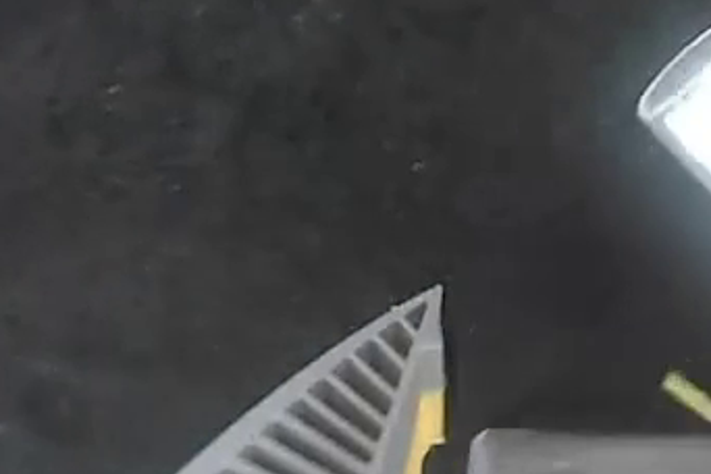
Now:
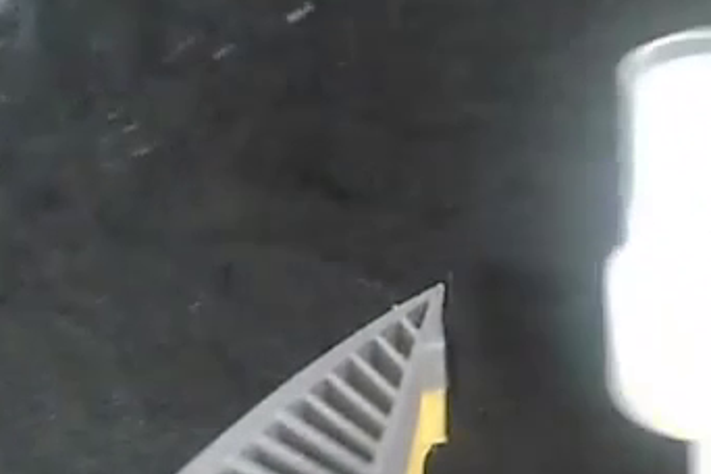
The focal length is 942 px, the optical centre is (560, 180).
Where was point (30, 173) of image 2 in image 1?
[241, 79]
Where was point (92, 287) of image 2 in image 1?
[319, 184]
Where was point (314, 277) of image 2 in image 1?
[521, 95]
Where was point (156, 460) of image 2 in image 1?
hidden
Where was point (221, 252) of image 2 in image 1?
[430, 100]
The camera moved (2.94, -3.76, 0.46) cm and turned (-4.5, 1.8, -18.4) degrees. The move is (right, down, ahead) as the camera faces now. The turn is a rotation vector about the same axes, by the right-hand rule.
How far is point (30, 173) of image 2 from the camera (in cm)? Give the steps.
In image 1: (241, 79)
Lens distortion: small
With the camera's turn undone = (241, 79) rotated by (4.5, -1.8, 18.4) degrees = (264, -100)
Shift in y = -100 - 173 = -273 px
Pixels from centre = -100 - 180 = -280 px
Depth = (focal length * move down - pixels from centre * move ahead) / shift = (942 * (-3.76) - (-280) * 0.46) / (-273) = (-3541.92 - (-128.8)) / (-273) = -3413.12 / (-273) = 12.5 cm
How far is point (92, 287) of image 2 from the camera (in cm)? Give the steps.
In image 1: (319, 184)
Lens distortion: small
With the camera's turn undone = (319, 184) rotated by (4.5, -1.8, 18.4) degrees = (309, 29)
Shift in y = 29 - 287 = -258 px
Pixels from centre = 29 - 180 = -151 px
Depth = (focal length * move down - pixels from centre * move ahead) / shift = (942 * (-3.76) - (-151) * 0.46) / (-258) = (-3541.92 - (-69.46)) / (-258) = -3472.46 / (-258) = 13.5 cm
